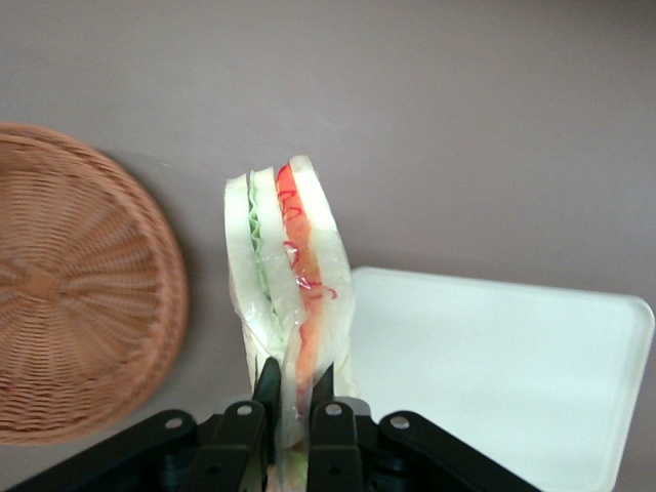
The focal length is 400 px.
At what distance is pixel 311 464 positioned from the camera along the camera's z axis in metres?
0.09

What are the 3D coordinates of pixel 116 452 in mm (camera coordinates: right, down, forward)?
(-53, 50, 97)

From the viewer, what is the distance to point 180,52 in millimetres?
384

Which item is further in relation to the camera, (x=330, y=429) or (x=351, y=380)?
(x=351, y=380)

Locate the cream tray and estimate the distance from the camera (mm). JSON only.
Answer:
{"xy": [502, 379], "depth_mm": 462}

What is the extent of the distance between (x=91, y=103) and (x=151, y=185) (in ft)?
0.31

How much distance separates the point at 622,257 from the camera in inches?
17.94

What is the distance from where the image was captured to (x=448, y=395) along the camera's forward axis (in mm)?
458

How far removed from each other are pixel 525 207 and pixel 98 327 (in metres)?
0.47

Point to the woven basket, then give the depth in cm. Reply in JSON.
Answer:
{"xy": [81, 296], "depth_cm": 39.4}

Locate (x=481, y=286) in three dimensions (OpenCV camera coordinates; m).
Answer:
(0.168, 0.039, 0.443)

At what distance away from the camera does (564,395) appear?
1.549 feet

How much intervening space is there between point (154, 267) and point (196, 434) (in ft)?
1.05

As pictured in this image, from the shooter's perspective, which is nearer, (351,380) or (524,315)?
(351,380)

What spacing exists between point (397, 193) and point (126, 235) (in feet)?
0.91

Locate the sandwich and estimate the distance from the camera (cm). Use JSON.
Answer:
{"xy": [288, 277], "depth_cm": 16.4}

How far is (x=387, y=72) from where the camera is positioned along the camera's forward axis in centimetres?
40.4

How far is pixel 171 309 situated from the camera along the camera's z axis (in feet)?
1.18

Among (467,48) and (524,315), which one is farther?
(524,315)

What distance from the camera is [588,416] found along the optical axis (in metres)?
0.48
